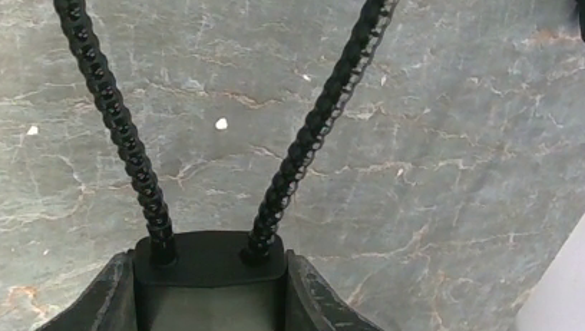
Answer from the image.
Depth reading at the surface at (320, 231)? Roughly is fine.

around 413 millimeters

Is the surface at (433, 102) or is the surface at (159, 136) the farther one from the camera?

the surface at (433, 102)

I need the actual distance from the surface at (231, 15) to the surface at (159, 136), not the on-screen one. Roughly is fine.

around 68 millimeters

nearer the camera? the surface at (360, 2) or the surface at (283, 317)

the surface at (283, 317)

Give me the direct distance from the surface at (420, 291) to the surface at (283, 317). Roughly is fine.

around 416 millimeters

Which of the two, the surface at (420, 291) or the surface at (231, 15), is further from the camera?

the surface at (420, 291)

